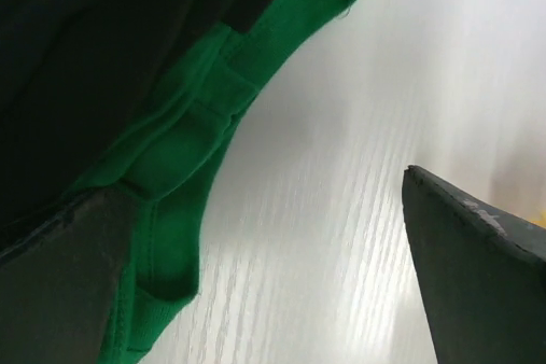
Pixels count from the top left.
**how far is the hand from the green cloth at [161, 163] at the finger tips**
Roughly 34 millimeters.

